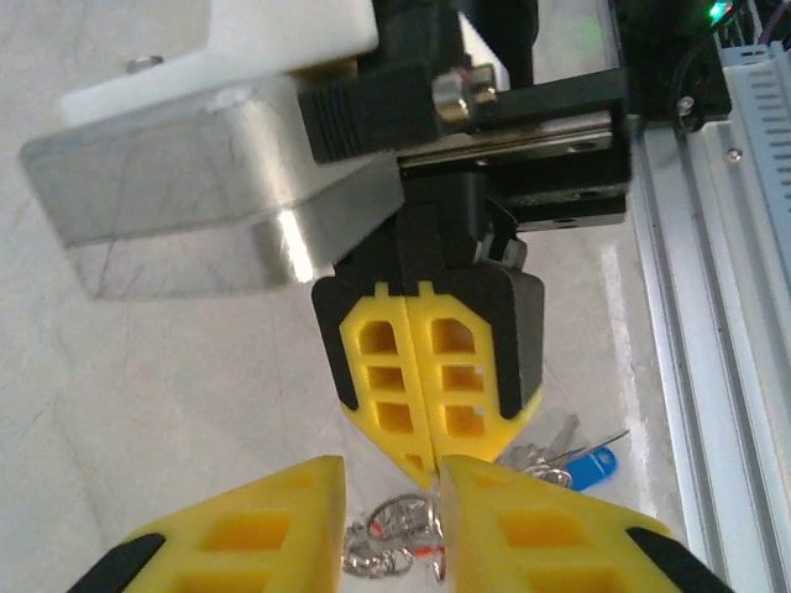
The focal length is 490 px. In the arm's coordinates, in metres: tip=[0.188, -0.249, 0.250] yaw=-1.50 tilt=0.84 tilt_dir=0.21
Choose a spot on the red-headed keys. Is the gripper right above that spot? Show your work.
Red-headed keys: pixel (424, 550)
Going straight down, the gripper lands at: (416, 482)
Offset right in the image ≈ -0.018 m
Offset up in the image ≈ -0.038 m
Image right, in the arm's axes = (cos(yaw), sin(yaw)) = (cos(-1.50), sin(-1.50)) = (0.071, -0.997)
Image up, in the arm's axes = (-sin(yaw), cos(yaw)) = (0.997, 0.071)
Move = offset right × image right + offset up × image up = -0.018 × (0.071, -0.997) + (-0.038) × (0.997, 0.071) = (-0.039, 0.015) m
New position = tip + move = (0.188, -0.249) + (-0.039, 0.015) = (0.149, -0.234) m
Length of the move = √((-0.039)² + 0.015²) = 0.042 m
Lined up (within 0.02 m)? 0.042 ≥ 0.02, so no
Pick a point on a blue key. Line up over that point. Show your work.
Blue key: pixel (588, 467)
Going straight down, the gripper lands at: (416, 482)
Offset right in the image ≈ 0.084 m
Offset up in the image ≈ 0.008 m
Image right, in the arm's axes = (cos(yaw), sin(yaw)) = (cos(-1.50), sin(-1.50)) = (0.071, -0.997)
Image up, in the arm's axes = (-sin(yaw), cos(yaw)) = (0.997, 0.071)
Move = offset right × image right + offset up × image up = 0.084 × (0.071, -0.997) + 0.008 × (0.997, 0.071) = (0.014, -0.083) m
New position = tip + move = (0.188, -0.249) + (0.014, -0.083) = (0.202, -0.332) m
Length of the move = √(0.014² + (-0.083)²) = 0.084 m
Already lined up (within 0.02 m)? 0.084 ≥ 0.02, so no
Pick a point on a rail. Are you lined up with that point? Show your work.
Rail: pixel (729, 309)
Going straight down, the gripper lands at: (416, 482)
Offset right in the image ≈ 0.191 m
Offset up in the image ≈ 0.106 m
Image right, in the arm's axes = (cos(yaw), sin(yaw)) = (cos(-1.50), sin(-1.50)) = (0.071, -0.997)
Image up, in the arm's axes = (-sin(yaw), cos(yaw)) = (0.997, 0.071)
Move = offset right × image right + offset up × image up = 0.191 × (0.071, -0.997) + 0.106 × (0.997, 0.071) = (0.119, -0.183) m
New position = tip + move = (0.188, -0.249) + (0.119, -0.183) = (0.307, -0.432) m
Length of the move = √(0.119² + (-0.183)²) = 0.218 m
Lined up (within 0.02 m)? 0.218 ≥ 0.02, so no
